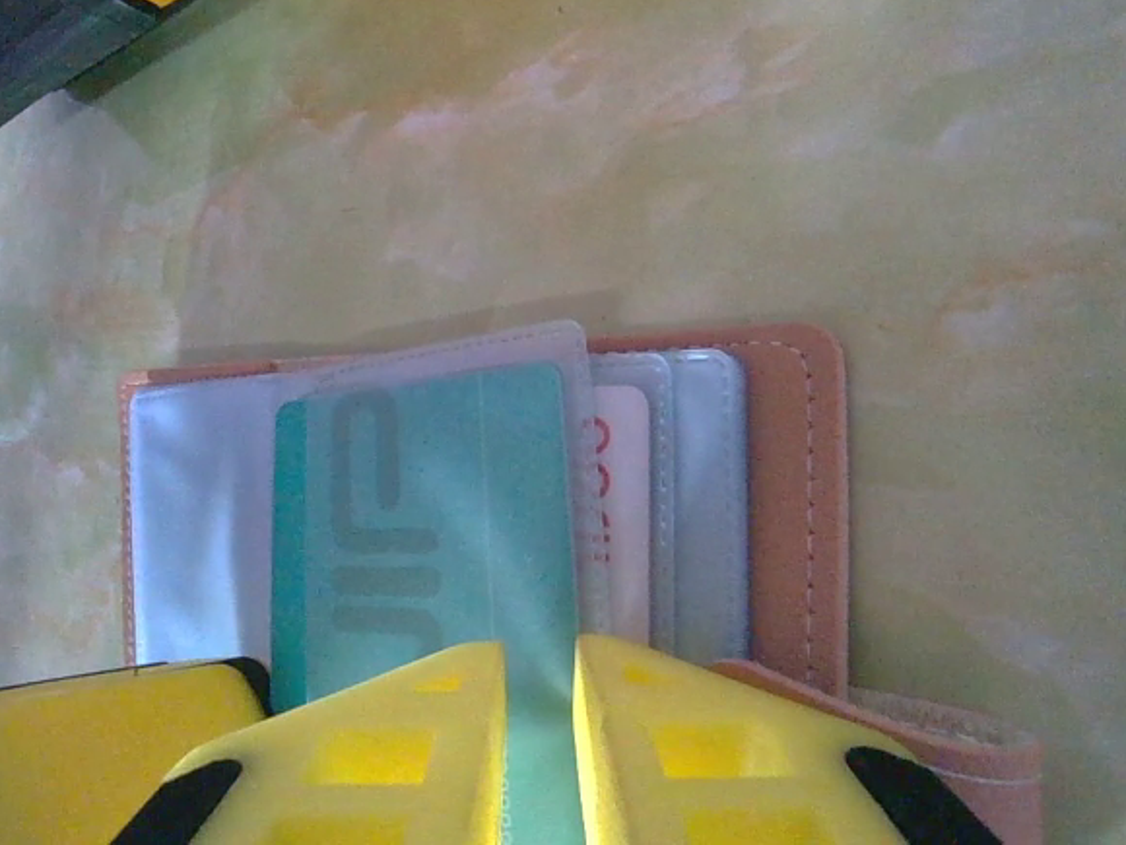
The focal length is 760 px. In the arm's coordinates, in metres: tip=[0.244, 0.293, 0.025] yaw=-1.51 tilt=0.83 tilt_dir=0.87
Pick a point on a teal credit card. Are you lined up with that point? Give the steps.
Teal credit card: at (428, 515)
Where the gripper would land if it went straight down: (558, 670)
Error right in the image ≈ -0.021 m
Error up in the image ≈ 0.018 m
Image right, in the arm's axes = (cos(yaw), sin(yaw)) = (cos(-1.51), sin(-1.51)) = (0.061, -0.998)
Image up, in the arm's axes = (-sin(yaw), cos(yaw)) = (0.998, 0.061)
Move = error right · image right + error up · image up = -0.021 · (0.061, -0.998) + 0.018 · (0.998, 0.061) = (0.017, 0.022) m
Goal = tip + move = (0.244, 0.293) + (0.017, 0.022) = (0.261, 0.315) m
Distance to move = √(0.017² + 0.022²) = 0.028 m
Lined up (within 0.02 m)? 0.028 ≥ 0.02, so no
